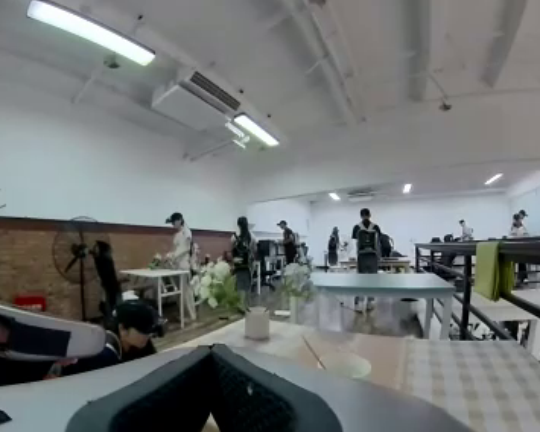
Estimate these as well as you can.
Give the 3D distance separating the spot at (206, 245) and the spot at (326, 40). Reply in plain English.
About 327cm, straight-line.
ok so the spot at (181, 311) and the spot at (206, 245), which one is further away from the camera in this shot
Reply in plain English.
The spot at (206, 245) is the farther one.
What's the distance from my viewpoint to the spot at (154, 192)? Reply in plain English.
Somewhere near 293cm.
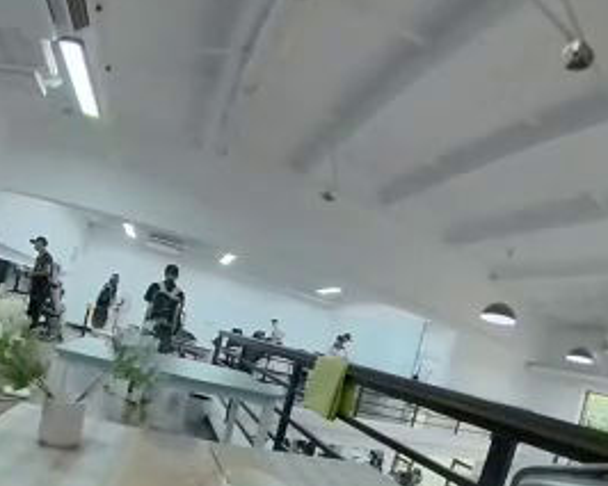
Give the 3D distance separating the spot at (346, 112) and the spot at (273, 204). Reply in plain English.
About 145cm, straight-line.
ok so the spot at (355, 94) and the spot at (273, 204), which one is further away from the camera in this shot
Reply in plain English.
The spot at (273, 204) is the farther one.
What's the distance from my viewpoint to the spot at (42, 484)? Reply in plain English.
Somewhere near 28cm.
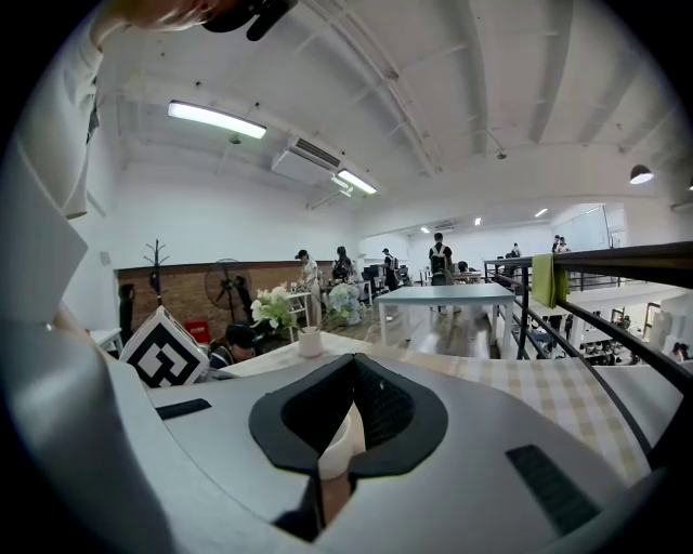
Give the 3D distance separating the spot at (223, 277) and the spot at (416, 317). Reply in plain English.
About 316cm, straight-line.
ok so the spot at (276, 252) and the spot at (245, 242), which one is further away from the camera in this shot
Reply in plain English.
The spot at (276, 252) is the farther one.
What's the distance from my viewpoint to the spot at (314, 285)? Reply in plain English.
Somewhere near 261cm.
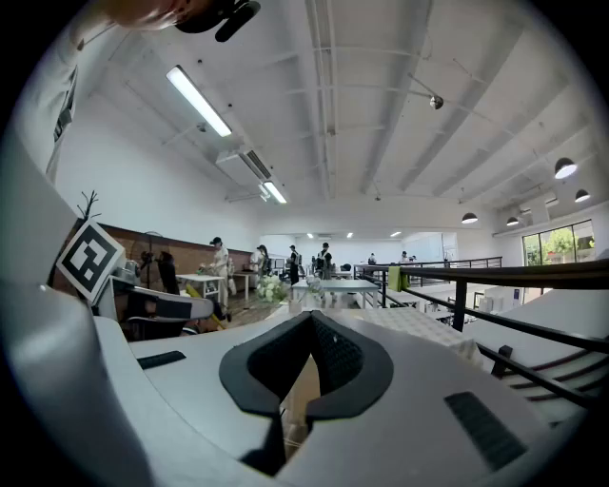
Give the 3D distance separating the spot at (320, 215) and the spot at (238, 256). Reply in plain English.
About 268cm, straight-line.
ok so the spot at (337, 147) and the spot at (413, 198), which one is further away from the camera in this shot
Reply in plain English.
The spot at (413, 198) is the farther one.
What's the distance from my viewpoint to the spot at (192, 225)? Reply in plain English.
Somewhere near 224cm.
